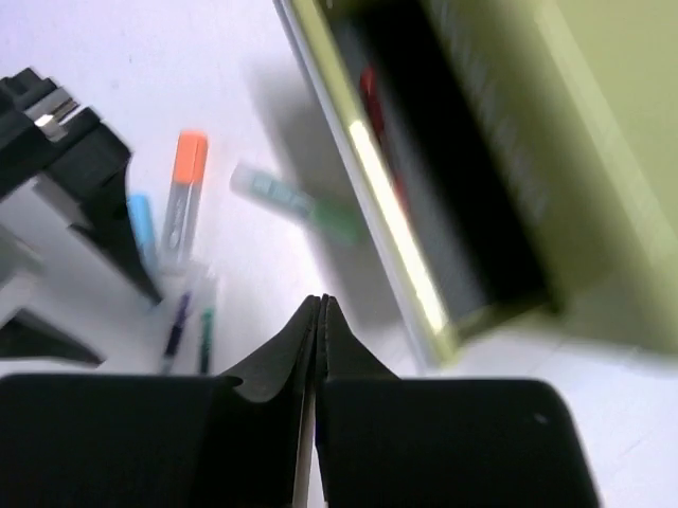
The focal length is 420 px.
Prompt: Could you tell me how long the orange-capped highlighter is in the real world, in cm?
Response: 11.2

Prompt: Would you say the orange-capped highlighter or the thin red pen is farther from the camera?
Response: orange-capped highlighter

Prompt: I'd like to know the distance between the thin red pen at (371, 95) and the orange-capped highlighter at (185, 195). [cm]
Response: 17.3

